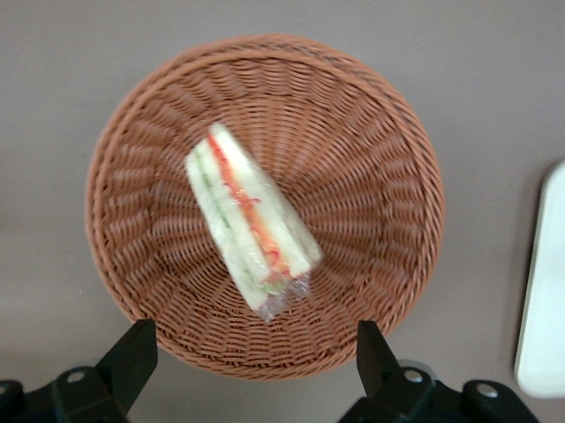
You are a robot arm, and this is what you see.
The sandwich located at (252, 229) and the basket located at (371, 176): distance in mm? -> 139 millimeters
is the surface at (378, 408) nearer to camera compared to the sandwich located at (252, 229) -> yes
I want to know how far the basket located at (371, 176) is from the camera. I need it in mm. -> 314 millimeters
